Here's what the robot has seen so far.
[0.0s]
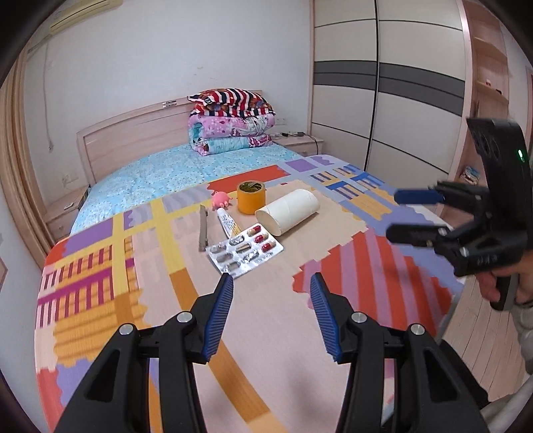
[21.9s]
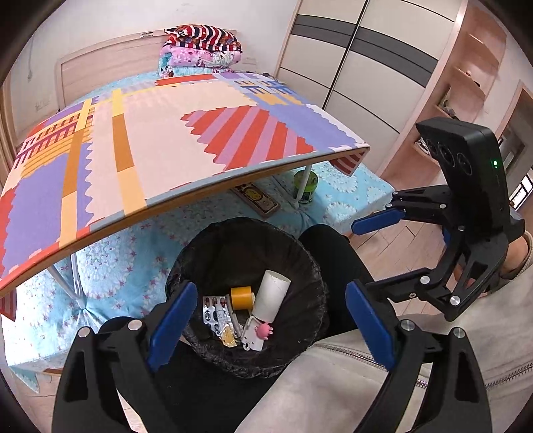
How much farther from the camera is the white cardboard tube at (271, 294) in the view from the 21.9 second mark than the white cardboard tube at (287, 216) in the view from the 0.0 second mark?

9.2 centimetres

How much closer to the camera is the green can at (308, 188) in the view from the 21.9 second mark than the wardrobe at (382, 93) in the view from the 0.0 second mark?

74.2 centimetres

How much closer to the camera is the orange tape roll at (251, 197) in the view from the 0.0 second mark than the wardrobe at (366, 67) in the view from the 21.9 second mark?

92.2 centimetres

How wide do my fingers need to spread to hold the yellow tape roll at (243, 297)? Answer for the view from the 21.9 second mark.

4.7 centimetres

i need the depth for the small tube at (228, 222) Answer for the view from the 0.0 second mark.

30.7 centimetres

